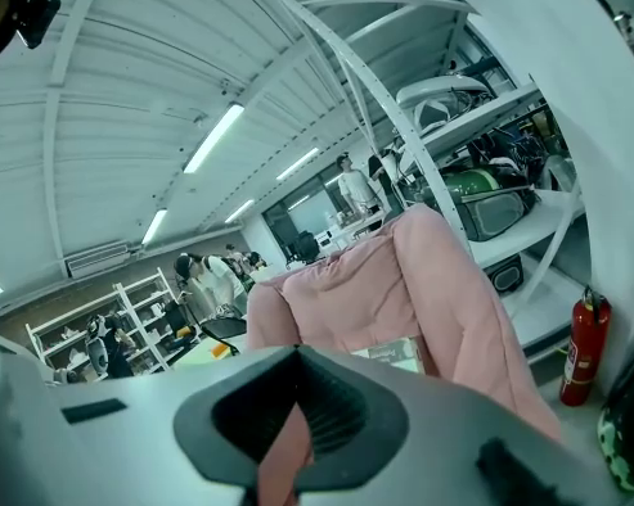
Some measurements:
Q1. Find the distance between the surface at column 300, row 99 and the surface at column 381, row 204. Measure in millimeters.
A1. Around 2231 millimeters.

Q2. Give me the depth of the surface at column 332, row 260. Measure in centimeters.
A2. Around 60.3 centimeters.

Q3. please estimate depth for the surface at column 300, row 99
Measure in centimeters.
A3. Around 275.9 centimeters.

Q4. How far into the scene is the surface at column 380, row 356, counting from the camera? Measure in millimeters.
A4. Around 429 millimeters.

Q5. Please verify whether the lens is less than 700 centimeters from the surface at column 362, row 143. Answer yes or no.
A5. Yes.

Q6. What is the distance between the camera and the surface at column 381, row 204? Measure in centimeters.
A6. Around 307.4 centimeters.

